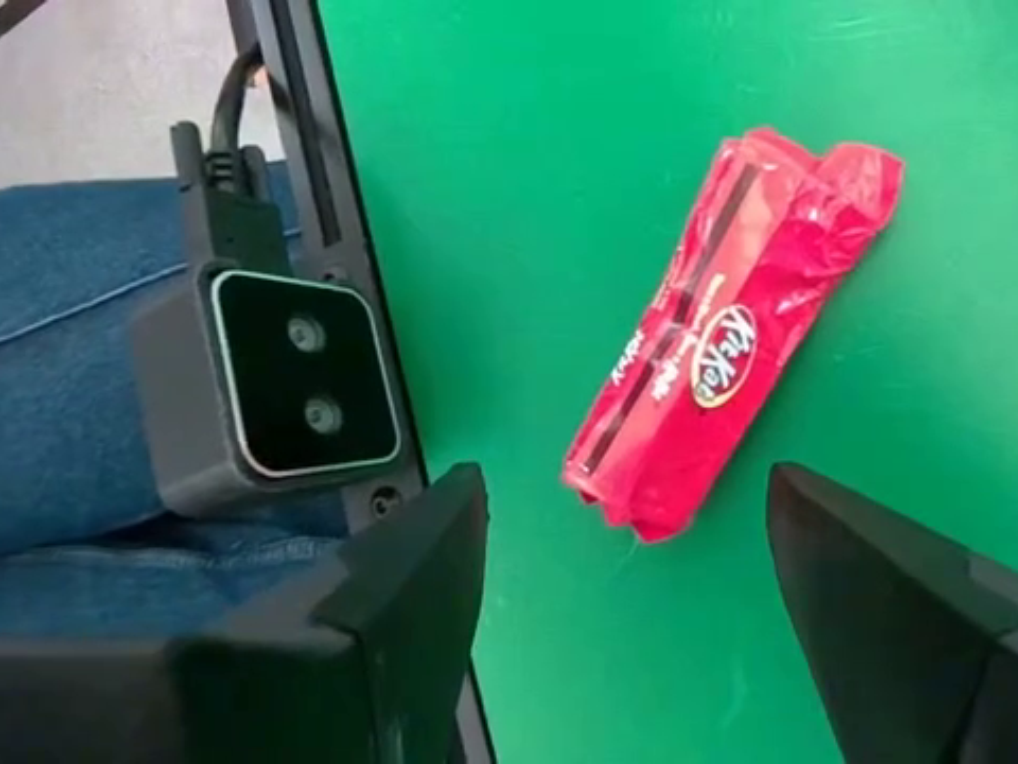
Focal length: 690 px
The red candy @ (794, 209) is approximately 2.8 cm in width.
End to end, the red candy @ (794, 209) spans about 7.9 cm.
